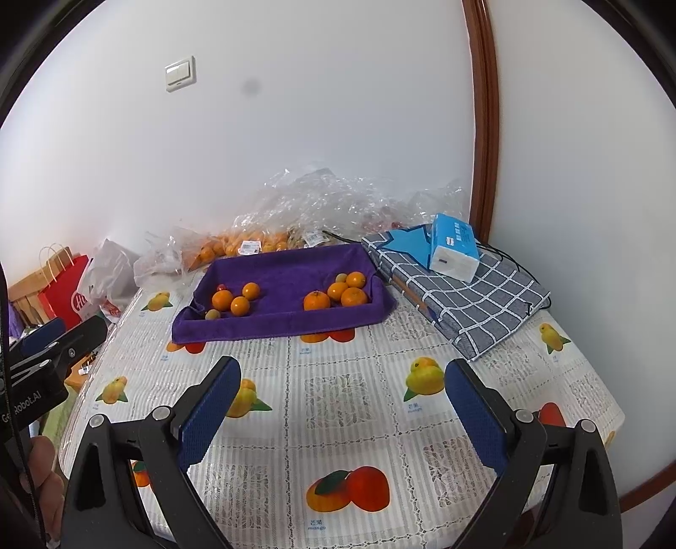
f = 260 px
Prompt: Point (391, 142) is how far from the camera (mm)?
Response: 591

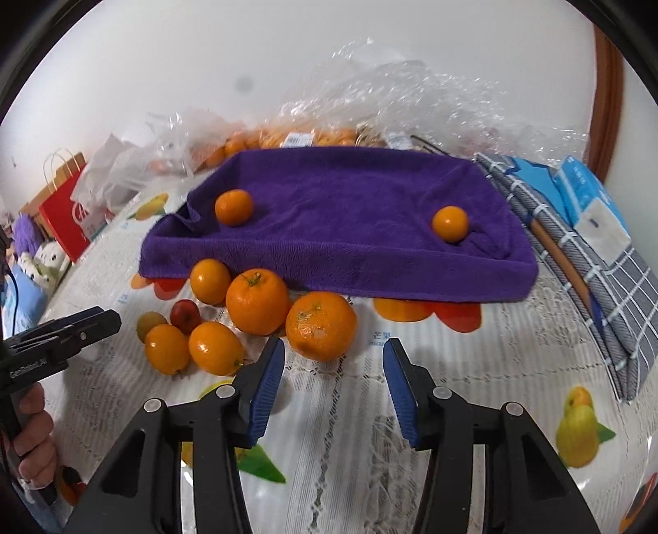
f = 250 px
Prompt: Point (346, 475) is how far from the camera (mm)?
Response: 101

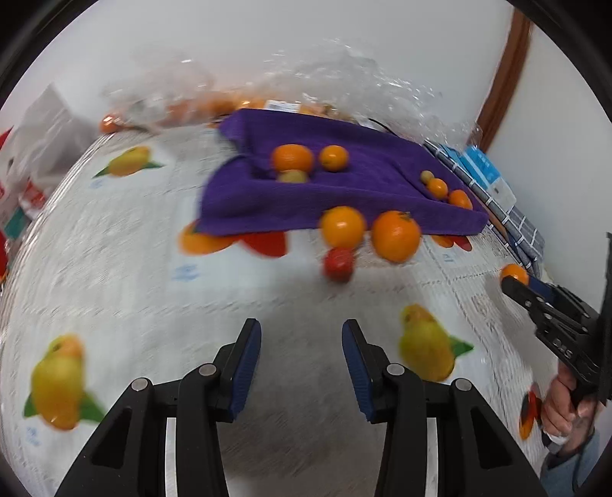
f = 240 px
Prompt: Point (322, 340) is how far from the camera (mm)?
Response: 133

